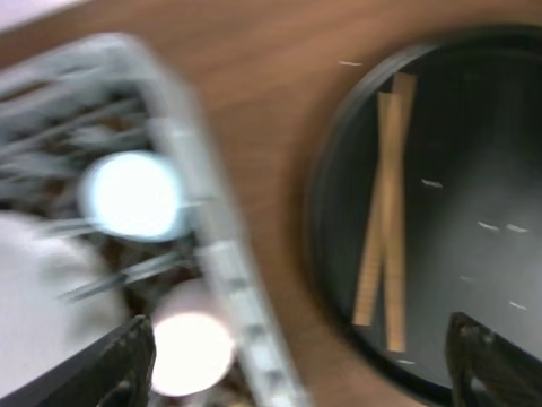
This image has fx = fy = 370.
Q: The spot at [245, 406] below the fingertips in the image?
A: Yes.
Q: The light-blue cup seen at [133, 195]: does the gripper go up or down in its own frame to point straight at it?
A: Down.
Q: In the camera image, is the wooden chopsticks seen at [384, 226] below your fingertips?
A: No.
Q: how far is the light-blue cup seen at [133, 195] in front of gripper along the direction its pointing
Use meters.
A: Approx. 0.155 meters.
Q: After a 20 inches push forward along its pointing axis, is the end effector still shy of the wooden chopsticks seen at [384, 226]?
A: No.
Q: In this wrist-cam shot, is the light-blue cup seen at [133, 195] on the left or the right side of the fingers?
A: Left.
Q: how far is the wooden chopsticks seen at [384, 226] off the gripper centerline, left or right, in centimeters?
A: 7.9 centimeters to the right.
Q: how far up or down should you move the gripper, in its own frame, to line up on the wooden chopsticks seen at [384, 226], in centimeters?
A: 10.0 centimeters down.
